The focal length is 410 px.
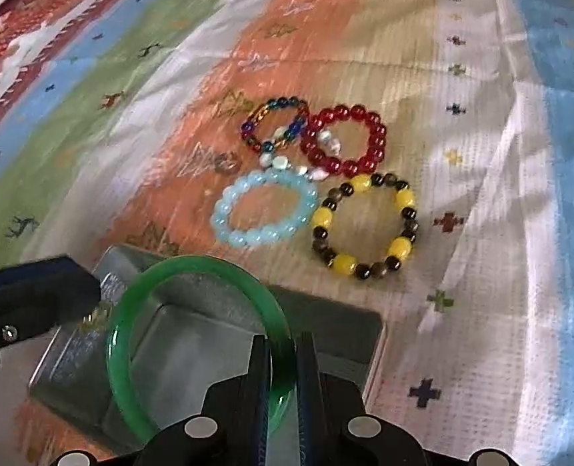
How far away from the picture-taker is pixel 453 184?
0.875 ft

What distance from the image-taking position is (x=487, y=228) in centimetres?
24.3

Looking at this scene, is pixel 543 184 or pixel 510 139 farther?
pixel 510 139

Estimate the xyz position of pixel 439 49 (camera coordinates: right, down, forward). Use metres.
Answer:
(0.150, -0.183, 0.356)

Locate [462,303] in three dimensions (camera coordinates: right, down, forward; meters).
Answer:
(0.100, 0.039, 0.216)

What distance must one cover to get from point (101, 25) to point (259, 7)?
25.0 cm

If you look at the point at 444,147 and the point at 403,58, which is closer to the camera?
the point at 444,147

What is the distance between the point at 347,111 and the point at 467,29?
201 millimetres

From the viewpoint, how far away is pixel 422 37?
14.57 inches

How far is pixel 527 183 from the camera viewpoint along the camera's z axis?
0.847 feet

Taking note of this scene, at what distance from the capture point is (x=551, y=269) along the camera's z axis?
0.220 metres

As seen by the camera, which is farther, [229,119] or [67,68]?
[67,68]

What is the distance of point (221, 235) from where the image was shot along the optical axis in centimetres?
27.0

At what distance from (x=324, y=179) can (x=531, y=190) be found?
151 mm

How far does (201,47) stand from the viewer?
0.416 m

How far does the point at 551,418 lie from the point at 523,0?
1.653 ft

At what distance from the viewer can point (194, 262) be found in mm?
130
